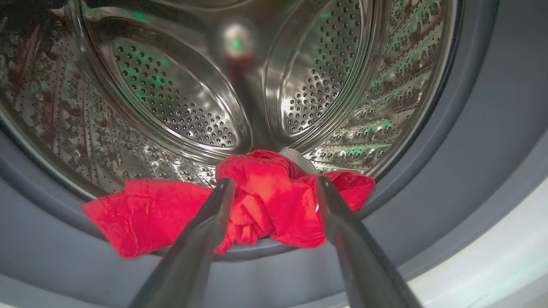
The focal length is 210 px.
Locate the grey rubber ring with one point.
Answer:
[471,149]

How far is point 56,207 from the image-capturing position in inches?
6.52

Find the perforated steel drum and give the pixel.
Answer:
[171,98]

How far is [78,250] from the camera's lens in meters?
0.162

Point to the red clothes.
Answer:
[149, 209]

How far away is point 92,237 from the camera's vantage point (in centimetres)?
17.3
